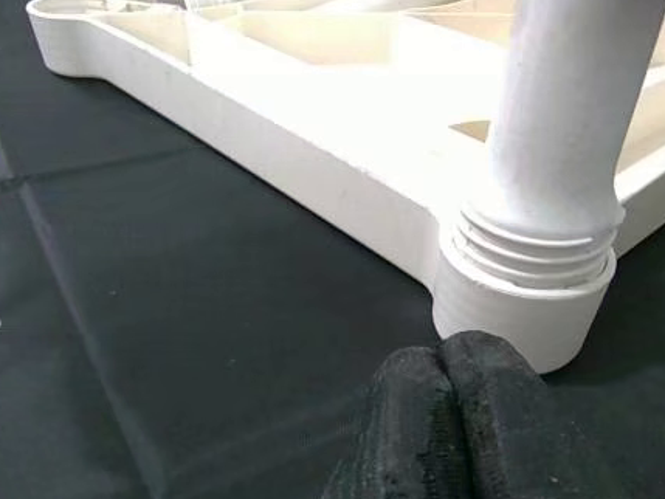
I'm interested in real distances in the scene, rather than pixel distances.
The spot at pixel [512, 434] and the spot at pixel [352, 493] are 0.7 inches apart.
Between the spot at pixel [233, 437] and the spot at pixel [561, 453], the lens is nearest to the spot at pixel [561, 453].
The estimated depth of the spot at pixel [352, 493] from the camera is 2.6 inches.
